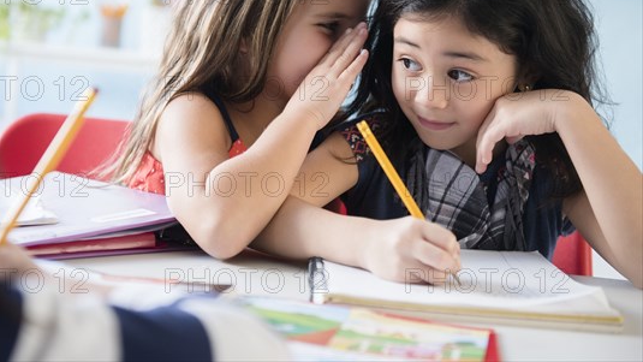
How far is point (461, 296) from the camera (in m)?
1.477
